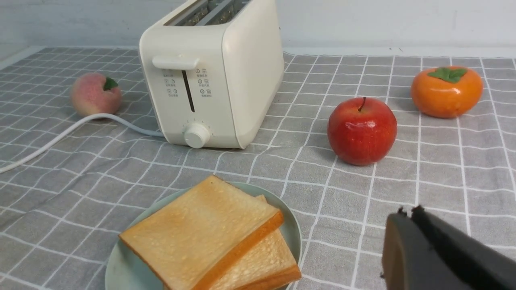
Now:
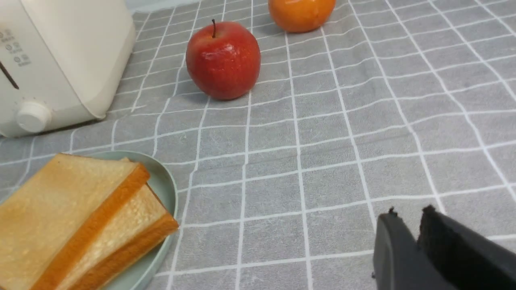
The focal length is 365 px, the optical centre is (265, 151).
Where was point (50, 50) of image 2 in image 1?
[228, 92]
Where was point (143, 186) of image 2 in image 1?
[277, 229]
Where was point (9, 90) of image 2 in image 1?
[186, 111]
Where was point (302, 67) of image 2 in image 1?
[431, 153]
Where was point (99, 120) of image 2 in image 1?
[241, 149]
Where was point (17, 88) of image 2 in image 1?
[193, 111]
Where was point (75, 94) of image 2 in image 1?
[233, 127]
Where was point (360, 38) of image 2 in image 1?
[496, 141]
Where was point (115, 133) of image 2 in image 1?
[253, 167]
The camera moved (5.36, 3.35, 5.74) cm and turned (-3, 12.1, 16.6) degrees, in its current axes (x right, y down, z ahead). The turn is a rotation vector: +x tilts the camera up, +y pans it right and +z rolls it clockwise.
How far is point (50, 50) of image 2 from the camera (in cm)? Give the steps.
In image 1: (228, 92)
Lens distortion: small
With the camera's turn undone = (228, 92) rotated by (3, -12.1, -16.6) degrees = (128, 94)
Disparity in x = 128 - 50 = 78 px
Pixels from centre = 128 - 265 = -137 px
Depth = (focal length * move right - pixels from centre * move ahead) / disparity = (365 * 5.36 - (-137) * 5.74) / 78 = (1956.4 - (-786.38)) / 78 = 2742.78 / 78 = 35.2 cm
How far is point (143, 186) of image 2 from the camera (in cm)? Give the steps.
In image 1: (277, 229)
Lens distortion: small
With the camera's turn undone = (277, 229) rotated by (3, -12.1, -16.6) degrees = (220, 215)
Disparity in x = 220 - 143 = 77 px
Pixels from centre = 220 - 265 = -45 px
Depth = (focal length * move right - pixels from centre * move ahead) / disparity = (365 * 5.36 - (-45) * 5.74) / 77 = (1956.4 - (-258.3)) / 77 = 2214.7 / 77 = 28.8 cm
